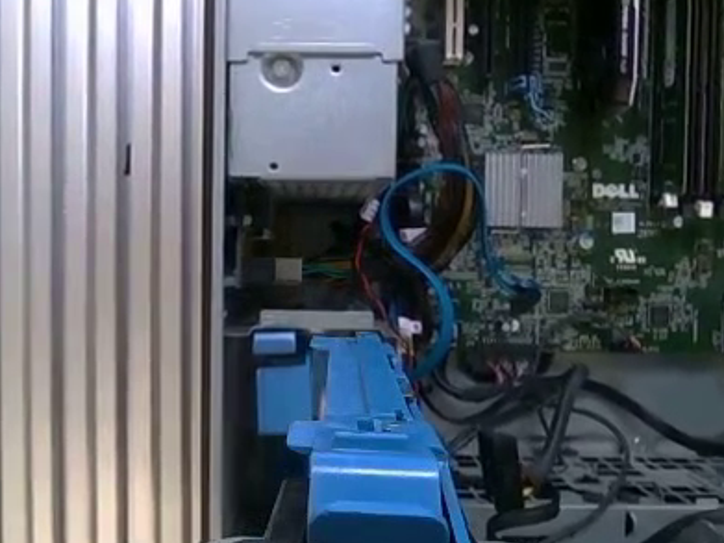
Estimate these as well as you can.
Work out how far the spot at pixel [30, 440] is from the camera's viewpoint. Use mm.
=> 436 millimetres
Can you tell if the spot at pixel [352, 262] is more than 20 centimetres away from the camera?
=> yes
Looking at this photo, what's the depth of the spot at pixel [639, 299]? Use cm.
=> 43.0 centimetres
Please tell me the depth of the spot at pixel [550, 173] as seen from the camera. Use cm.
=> 41.7 centimetres
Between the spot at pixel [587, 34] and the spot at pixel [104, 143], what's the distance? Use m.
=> 0.280 metres
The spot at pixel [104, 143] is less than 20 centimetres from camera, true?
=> no
